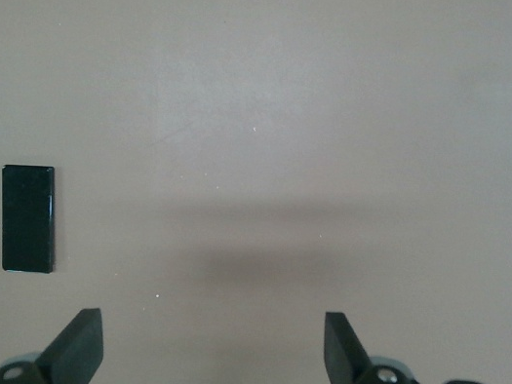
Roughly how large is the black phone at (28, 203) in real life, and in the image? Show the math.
Real size ≈ 15.6 cm
Edges: (28, 166), (28, 271)
Apparent size = 271 − 166 = 105 px
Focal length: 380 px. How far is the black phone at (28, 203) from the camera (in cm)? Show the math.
Distance = focal length × real size ÷ apparent size = 380 × 15.6 ÷ 105 = 56.5 cm
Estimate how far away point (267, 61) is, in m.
0.525
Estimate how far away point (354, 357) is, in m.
0.115
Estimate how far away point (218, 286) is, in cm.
56.1
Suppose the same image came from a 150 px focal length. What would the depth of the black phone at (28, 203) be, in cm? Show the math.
Distance = focal length × real size ÷ apparent size = 150 × 15.6 ÷ 105 = 22.3 cm
